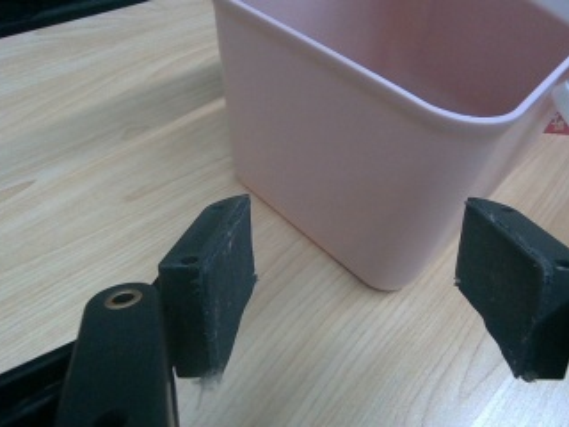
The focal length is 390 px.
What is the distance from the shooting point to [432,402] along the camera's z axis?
0.184 m

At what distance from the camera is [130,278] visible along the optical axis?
225 mm

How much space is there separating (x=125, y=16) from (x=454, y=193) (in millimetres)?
415

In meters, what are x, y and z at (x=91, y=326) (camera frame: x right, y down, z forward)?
(-0.031, 0.018, 0.065)

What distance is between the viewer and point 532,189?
0.928ft

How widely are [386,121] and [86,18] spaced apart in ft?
1.332

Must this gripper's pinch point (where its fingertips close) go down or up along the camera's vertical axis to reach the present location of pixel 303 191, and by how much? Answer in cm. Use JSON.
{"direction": "up", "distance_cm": 2.0}

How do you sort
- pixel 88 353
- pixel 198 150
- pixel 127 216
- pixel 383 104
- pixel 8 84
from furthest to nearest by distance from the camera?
pixel 8 84
pixel 198 150
pixel 127 216
pixel 383 104
pixel 88 353

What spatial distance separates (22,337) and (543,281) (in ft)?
0.751

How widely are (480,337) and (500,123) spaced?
135mm

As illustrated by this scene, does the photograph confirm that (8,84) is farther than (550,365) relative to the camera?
Yes

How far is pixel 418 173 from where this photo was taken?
0.485ft

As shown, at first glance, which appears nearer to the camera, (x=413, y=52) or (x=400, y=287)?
(x=400, y=287)

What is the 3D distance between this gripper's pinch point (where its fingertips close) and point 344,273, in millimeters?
123

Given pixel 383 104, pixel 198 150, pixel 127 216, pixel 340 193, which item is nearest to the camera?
pixel 383 104

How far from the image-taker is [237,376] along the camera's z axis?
192 mm

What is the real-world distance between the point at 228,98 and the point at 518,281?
18.6 centimetres

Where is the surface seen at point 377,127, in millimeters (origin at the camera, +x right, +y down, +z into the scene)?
(36, -34, 147)

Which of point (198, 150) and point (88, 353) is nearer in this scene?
point (88, 353)

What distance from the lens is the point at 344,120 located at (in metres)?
0.160

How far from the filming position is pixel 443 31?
0.309 metres

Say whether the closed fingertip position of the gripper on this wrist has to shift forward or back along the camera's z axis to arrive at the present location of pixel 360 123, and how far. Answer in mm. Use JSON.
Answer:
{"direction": "forward", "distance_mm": 42}

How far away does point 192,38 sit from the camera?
405 millimetres

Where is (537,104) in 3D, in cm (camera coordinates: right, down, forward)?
(10.0, -4.3, 14.2)

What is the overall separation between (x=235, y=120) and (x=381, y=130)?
108mm

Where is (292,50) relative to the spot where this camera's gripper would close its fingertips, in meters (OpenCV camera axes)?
(-0.017, -0.075, 0.047)

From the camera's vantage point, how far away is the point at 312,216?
0.225 metres
